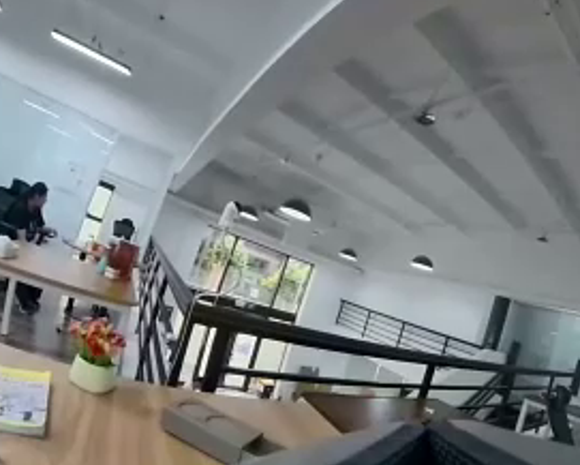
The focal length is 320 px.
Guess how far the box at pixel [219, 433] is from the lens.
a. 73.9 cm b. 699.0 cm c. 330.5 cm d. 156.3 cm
a
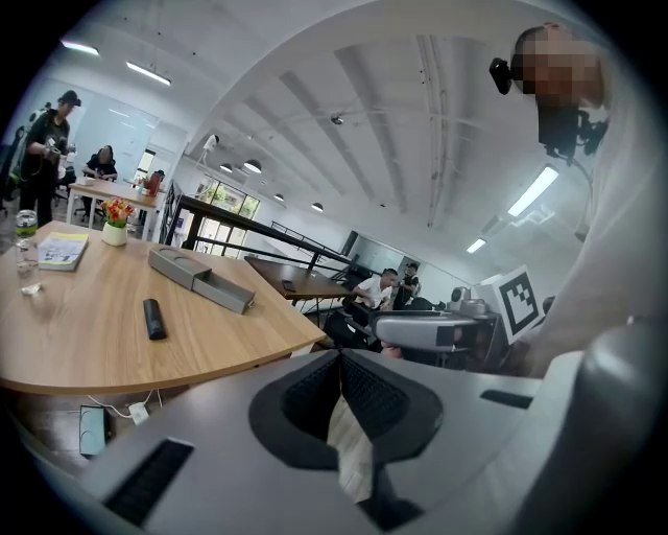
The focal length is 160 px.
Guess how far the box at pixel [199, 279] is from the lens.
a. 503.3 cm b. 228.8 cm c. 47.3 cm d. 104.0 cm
c
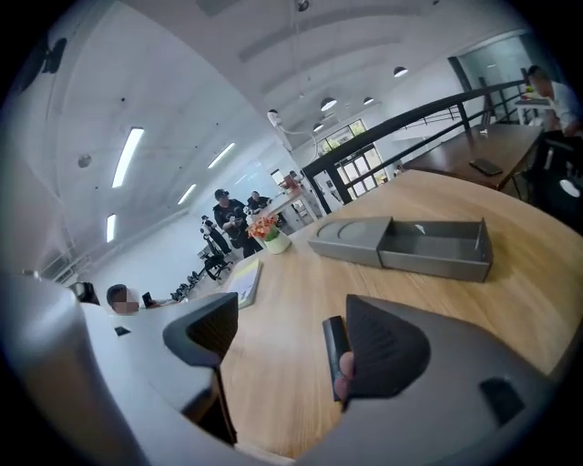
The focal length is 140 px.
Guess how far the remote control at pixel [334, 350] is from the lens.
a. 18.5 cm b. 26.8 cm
a
